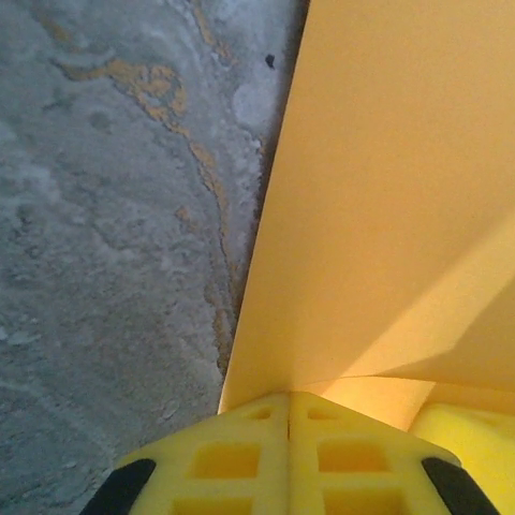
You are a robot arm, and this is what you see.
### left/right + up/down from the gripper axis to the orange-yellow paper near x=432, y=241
3.3 centimeters to the right, then 3.4 centimeters up

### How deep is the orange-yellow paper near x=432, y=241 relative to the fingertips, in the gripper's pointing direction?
2.0 centimeters

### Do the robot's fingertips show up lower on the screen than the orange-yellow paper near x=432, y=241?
yes

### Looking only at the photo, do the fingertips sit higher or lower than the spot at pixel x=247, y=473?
higher

